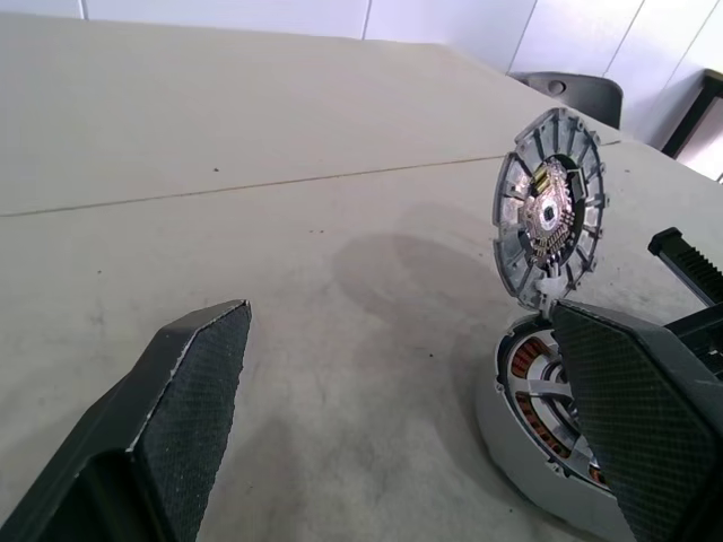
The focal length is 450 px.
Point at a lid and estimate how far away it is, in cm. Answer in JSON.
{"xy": [550, 200], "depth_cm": 20.6}
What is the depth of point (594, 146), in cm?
21.2
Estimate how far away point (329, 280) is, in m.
0.239
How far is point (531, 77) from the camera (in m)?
0.881
